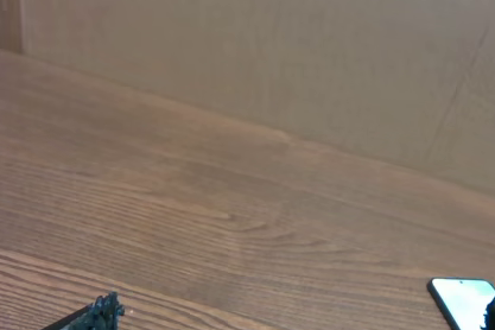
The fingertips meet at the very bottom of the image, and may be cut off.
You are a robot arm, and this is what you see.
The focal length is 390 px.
What's the distance between the gripper's fingertips and the phone at (463, 294)? Give it in cm. Just the number.
=> 33.2
